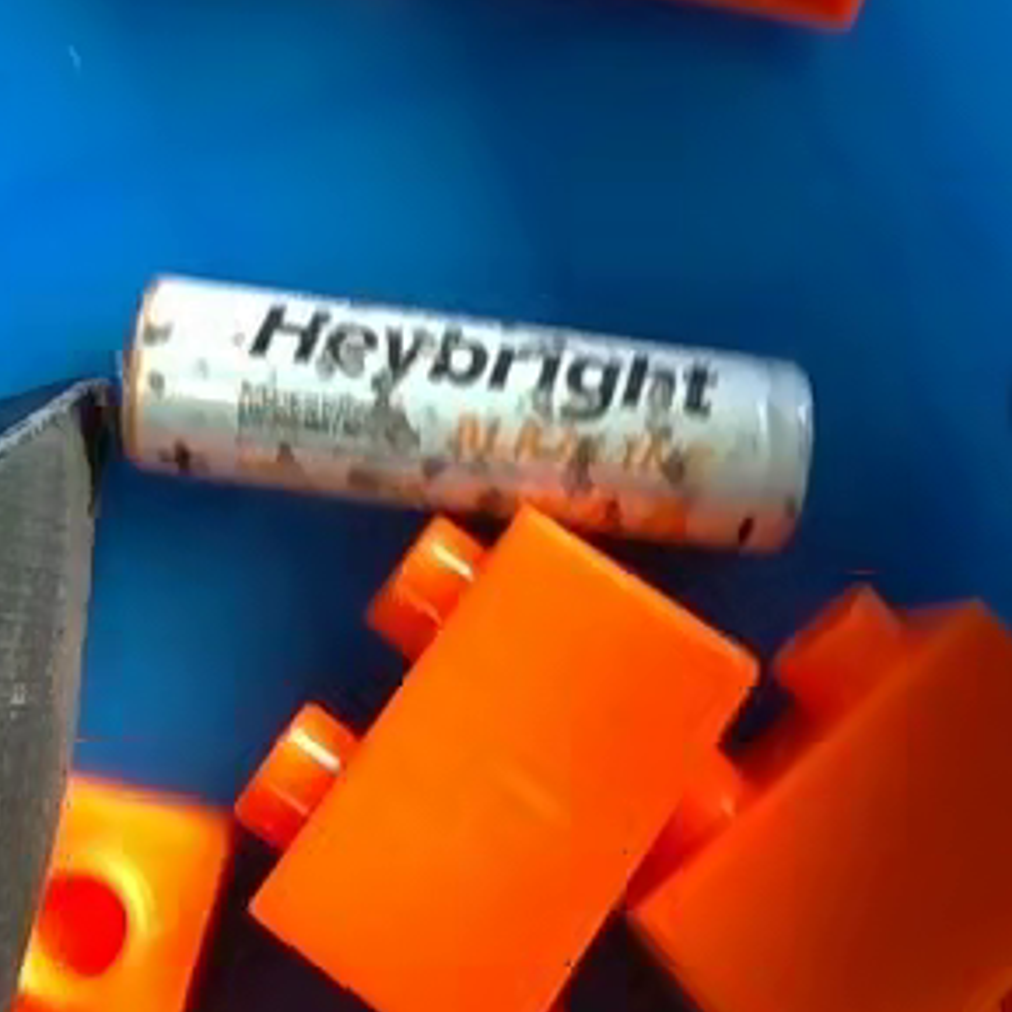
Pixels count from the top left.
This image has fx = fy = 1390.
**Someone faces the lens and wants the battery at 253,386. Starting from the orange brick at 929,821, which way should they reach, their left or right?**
right

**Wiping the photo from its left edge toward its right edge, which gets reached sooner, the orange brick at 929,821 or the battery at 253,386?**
the battery

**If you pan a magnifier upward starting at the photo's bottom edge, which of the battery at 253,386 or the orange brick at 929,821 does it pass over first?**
the orange brick

